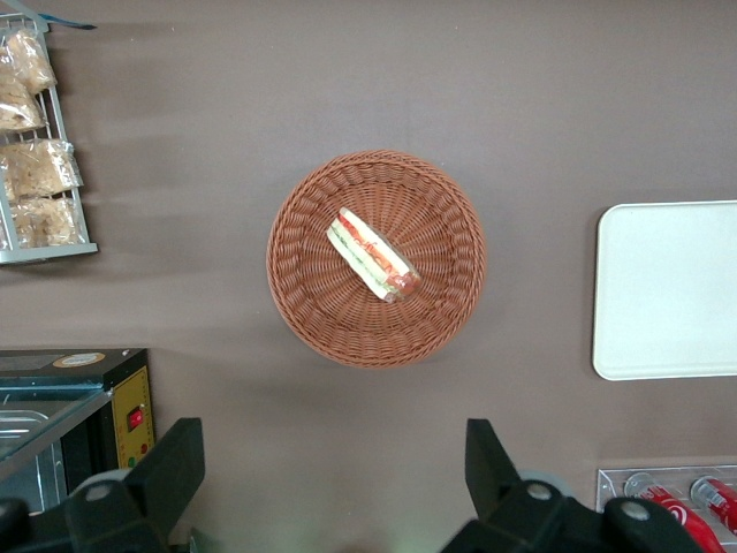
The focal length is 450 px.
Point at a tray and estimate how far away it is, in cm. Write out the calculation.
Pixel: (668, 288)
Opposite edges: (664, 203), (664, 378)
Span in pixels = 378 − 203 = 175 px
True span ≈ 25.5 cm
Depth = focal length × true span / span in pixels = 450 × 25.5 / 175 = 65.6 cm
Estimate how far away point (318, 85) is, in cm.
58.8
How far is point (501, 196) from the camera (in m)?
0.62
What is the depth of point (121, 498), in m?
0.10
